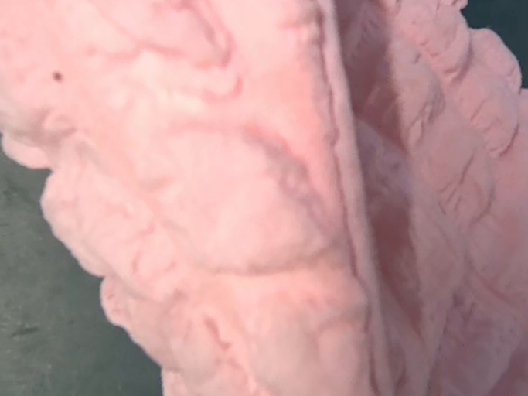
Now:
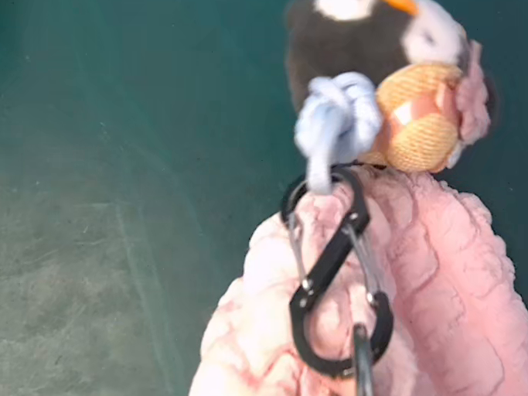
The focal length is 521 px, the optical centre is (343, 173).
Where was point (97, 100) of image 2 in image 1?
out of view
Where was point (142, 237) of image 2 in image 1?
out of view
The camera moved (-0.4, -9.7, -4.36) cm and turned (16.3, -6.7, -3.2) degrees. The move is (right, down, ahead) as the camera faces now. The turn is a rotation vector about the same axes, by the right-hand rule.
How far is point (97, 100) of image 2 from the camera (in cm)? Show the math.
Same point in image 1: out of view, so can't triangulate
Depth by eye ≈ 26.4 cm
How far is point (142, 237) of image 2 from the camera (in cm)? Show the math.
Same point in image 1: out of view, so can't triangulate
Depth by eye ≈ 24.8 cm
